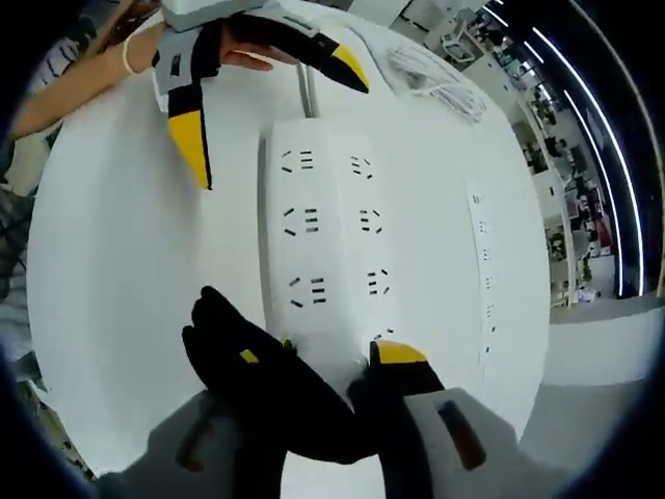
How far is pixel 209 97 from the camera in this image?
6.20 inches

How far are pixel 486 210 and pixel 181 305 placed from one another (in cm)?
41.3

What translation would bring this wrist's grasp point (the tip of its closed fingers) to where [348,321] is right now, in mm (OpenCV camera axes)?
(1, -5, 18)

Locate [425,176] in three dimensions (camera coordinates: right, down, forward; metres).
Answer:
(0.115, -0.088, 0.240)

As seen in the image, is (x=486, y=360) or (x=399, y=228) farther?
(x=486, y=360)

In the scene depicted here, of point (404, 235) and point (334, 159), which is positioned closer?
point (334, 159)

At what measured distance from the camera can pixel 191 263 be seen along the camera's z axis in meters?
0.141

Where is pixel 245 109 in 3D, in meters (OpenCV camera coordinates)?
(-0.083, -0.135, 0.171)

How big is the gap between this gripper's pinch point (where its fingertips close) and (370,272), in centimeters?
5.3

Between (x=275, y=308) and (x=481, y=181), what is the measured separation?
0.368 meters

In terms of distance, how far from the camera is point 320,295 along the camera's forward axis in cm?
14.5

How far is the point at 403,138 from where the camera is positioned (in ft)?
0.779

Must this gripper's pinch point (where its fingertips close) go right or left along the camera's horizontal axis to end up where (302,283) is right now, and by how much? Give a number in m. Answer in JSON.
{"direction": "left", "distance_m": 0.030}

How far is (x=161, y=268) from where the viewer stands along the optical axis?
0.131m

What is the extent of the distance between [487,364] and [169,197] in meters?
0.465

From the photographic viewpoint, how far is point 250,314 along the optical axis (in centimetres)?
15.2

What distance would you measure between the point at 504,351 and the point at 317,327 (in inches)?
15.21

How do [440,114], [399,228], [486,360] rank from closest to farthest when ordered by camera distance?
[399,228] → [486,360] → [440,114]

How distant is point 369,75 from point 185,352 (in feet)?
1.272

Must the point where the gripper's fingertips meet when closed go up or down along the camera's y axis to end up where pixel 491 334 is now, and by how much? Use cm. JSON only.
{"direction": "down", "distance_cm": 8.2}

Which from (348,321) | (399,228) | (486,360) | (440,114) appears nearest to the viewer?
(348,321)

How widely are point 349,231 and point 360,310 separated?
0.057 metres

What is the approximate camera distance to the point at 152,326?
12.0 cm

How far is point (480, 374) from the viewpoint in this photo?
0.802 ft

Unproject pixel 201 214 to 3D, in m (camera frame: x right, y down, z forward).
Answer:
(-0.101, -0.026, 0.148)

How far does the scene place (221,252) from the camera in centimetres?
15.1

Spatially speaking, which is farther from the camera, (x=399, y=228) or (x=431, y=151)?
(x=431, y=151)
